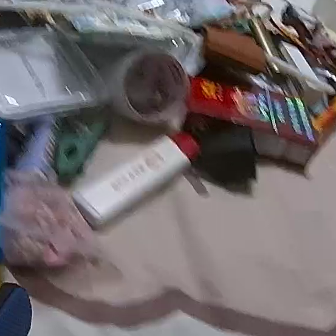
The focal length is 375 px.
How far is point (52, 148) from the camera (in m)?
0.18
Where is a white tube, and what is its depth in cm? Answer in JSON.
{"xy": [134, 177], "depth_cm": 18.6}
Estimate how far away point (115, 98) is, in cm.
19.9
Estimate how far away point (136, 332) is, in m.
0.14
